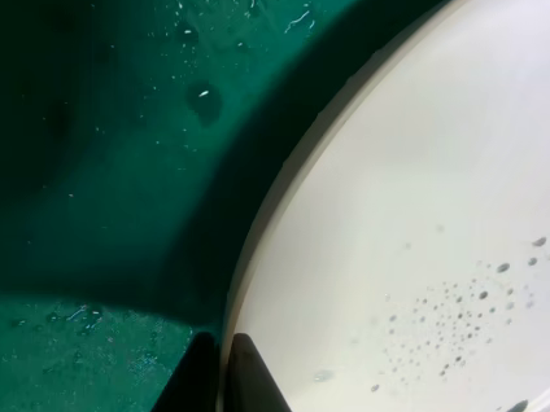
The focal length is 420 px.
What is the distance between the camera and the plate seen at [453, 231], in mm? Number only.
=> 130
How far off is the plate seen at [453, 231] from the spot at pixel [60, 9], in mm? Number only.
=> 115
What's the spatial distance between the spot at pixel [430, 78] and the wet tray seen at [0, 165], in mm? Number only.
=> 97
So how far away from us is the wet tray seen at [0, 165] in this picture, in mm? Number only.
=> 72
